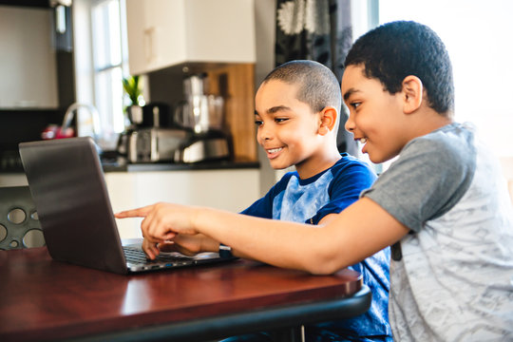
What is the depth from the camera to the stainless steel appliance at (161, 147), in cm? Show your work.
Edges: (127, 139), (188, 137)
Physical span across the view: about 34.5 cm
Span in pixels = sqrt((188 - 127)^2 + (139 - 137)^2) = 61 px
Focal length: about 620 px
Depth = focal length * physical span / span in pixels = 620 * 34.5 / 61 = 350.7 cm
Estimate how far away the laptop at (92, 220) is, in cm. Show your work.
Edges: (19, 145), (231, 258)
Physical span across the view: about 40.7 cm
Span in pixels = sqrt((231 - 19)^2 + (258 - 145)^2) = 240 px
Depth = focal length * physical span / span in pixels = 620 * 40.7 / 240 = 105.1 cm
